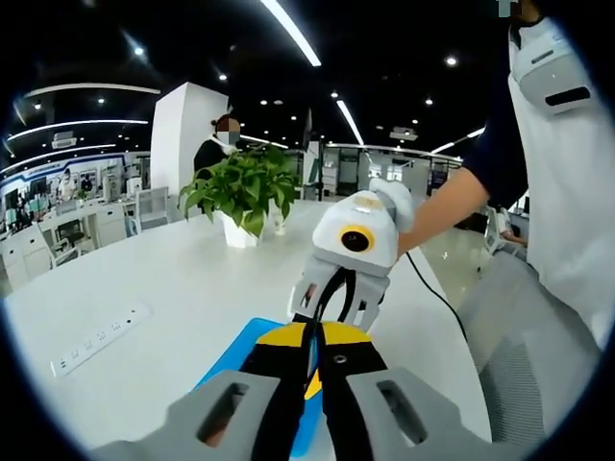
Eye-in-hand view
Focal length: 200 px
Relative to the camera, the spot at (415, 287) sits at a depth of 0.4 metres.
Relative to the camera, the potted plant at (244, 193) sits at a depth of 0.5 metres.
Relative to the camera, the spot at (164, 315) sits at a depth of 0.3 metres.
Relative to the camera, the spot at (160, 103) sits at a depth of 2.3 metres.
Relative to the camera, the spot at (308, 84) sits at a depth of 3.0 metres.
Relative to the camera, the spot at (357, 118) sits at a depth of 4.4 metres.
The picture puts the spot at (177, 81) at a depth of 2.1 metres.
